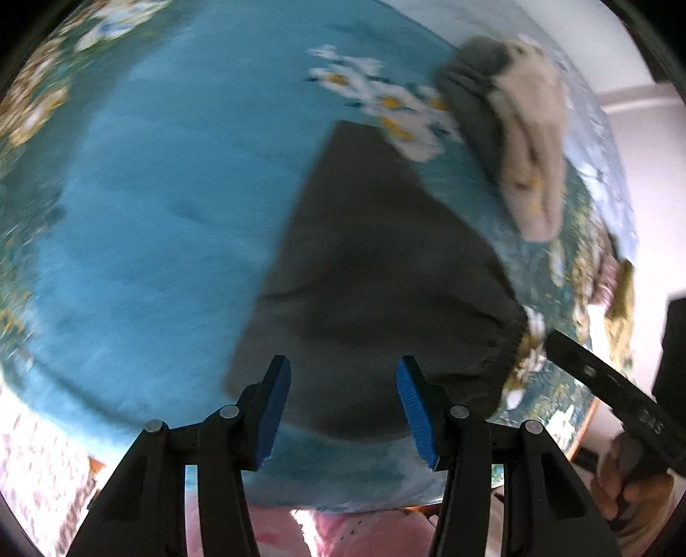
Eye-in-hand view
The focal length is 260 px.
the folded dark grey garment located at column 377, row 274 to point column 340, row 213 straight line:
6.5 centimeters
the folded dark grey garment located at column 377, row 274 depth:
24.0 centimeters
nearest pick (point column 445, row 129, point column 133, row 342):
Point column 133, row 342
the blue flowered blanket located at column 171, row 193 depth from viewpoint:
17.9 centimeters
